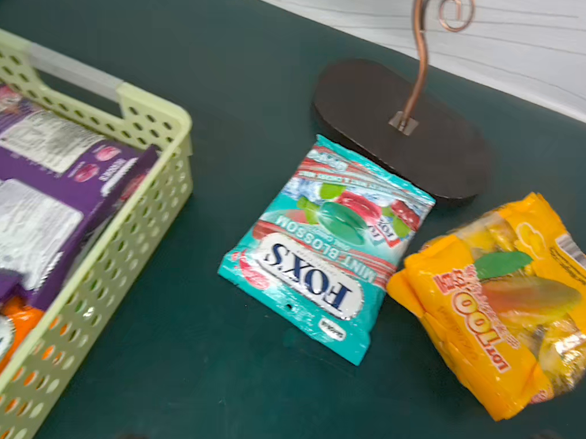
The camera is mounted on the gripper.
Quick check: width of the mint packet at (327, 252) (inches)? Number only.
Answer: 4.9
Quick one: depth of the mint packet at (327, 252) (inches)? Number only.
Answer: 13.7
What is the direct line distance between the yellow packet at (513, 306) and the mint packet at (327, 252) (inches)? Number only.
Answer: 6.3
